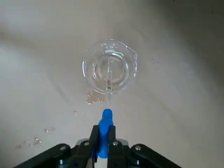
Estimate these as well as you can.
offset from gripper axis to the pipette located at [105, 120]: right by 0.1 cm; up by 1.4 cm
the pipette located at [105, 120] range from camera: 15.5 cm
